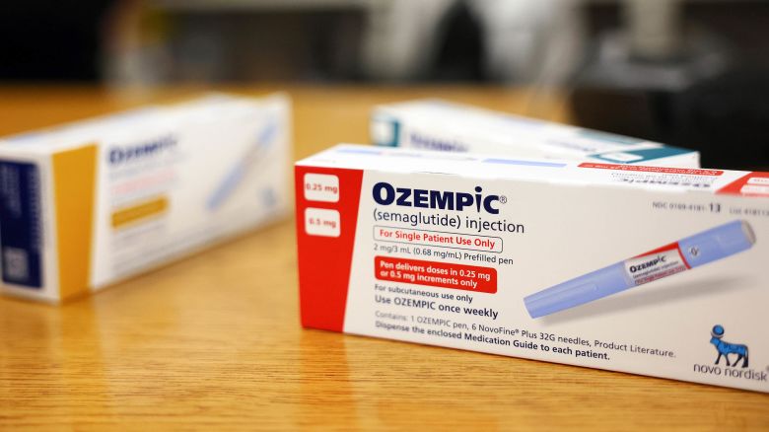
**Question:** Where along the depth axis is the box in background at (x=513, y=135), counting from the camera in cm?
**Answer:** Depth: 53.6 centimeters.

